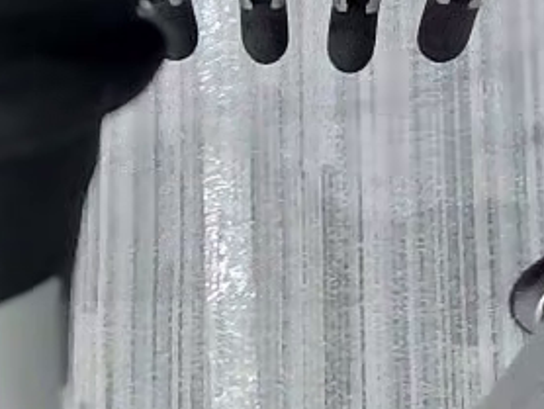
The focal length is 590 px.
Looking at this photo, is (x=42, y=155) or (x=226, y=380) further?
(x=226, y=380)

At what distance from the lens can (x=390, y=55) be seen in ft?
1.86

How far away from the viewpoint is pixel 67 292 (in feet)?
0.25

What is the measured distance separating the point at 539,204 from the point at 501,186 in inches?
1.37

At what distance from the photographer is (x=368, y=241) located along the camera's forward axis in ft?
1.90

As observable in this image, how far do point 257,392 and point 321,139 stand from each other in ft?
0.87

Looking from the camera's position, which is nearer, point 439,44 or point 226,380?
point 439,44

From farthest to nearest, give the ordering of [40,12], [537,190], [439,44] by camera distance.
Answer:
1. [537,190]
2. [439,44]
3. [40,12]

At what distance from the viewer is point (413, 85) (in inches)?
22.20

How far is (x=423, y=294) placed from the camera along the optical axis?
0.56 m

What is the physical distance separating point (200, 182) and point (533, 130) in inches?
13.03

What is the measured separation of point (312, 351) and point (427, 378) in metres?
0.11

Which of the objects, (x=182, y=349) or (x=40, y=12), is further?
(x=182, y=349)

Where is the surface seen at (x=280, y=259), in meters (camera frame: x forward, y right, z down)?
(0.605, 0.010, 0.055)

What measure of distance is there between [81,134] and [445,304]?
1.761ft

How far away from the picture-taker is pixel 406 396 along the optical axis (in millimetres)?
570

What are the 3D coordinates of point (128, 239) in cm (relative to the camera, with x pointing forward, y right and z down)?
(65.7, -15.8, 3.8)

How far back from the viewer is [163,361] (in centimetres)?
64.7

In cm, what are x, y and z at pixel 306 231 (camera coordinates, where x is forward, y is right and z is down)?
(59.7, 3.5, 2.7)

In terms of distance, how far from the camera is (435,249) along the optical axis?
0.56 metres

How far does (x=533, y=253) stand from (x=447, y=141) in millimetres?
126

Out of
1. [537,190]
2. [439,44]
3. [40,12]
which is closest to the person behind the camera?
[40,12]

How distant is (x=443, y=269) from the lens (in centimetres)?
55.9
